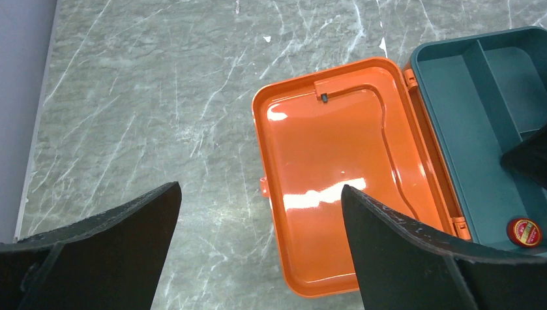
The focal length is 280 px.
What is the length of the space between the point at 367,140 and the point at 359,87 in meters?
0.06

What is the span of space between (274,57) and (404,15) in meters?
0.22

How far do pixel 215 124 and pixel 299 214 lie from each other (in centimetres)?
18.3

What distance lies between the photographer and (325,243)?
279mm

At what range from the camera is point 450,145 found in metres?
0.28

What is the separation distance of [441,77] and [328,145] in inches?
5.62

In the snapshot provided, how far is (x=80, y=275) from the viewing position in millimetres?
71

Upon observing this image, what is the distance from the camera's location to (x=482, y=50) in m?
0.29

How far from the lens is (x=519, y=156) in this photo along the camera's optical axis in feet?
0.83

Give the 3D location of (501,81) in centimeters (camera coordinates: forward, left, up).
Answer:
(30.2, -24.7, 7.9)

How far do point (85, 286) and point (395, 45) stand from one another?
1.565 ft

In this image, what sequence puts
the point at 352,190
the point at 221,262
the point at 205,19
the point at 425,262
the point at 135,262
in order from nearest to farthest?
the point at 425,262
the point at 135,262
the point at 352,190
the point at 221,262
the point at 205,19

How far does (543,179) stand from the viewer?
24.1 centimetres

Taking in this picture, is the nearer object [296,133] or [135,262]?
[135,262]

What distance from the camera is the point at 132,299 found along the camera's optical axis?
0.322ft

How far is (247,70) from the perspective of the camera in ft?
1.36

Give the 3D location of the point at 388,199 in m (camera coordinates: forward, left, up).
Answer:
(0.279, -0.115, -0.044)

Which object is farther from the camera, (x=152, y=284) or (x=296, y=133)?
(x=296, y=133)

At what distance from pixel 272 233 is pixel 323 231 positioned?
0.309ft

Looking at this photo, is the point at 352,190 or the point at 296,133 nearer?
the point at 352,190

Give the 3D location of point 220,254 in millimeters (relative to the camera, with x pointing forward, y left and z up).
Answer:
(350, 67, -124)

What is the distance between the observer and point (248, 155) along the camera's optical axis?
1.256 ft

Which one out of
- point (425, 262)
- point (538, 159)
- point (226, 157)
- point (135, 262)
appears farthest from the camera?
point (226, 157)
